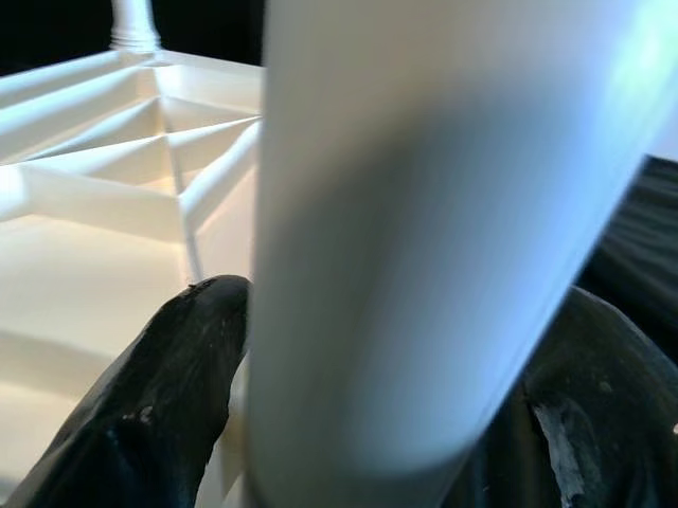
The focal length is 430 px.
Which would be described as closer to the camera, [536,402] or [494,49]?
[494,49]

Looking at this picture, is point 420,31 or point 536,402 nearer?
point 420,31

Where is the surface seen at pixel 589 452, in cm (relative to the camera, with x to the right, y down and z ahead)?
(3.7, 3.1, 6.3)

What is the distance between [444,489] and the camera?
0.204ft

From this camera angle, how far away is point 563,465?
6.7cm

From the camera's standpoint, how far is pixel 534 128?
50 millimetres

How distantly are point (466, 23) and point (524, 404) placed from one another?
59 millimetres

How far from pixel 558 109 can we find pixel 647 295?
0.948 ft

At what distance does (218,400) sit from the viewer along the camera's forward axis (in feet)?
0.241

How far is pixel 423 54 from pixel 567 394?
5.6 centimetres

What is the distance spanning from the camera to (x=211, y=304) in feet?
0.251

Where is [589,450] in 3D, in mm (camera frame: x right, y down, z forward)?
(37, 30, 63)

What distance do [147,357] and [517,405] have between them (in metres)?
0.059

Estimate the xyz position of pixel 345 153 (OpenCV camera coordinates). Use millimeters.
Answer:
(1, -12, 56)

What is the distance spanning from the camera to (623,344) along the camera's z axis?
0.207 feet

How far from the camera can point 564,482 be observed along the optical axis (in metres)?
0.066

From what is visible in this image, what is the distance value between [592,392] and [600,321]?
11 millimetres

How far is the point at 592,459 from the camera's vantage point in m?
0.063

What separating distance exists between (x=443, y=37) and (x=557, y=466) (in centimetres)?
6.6

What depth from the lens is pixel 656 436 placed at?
5.6 centimetres
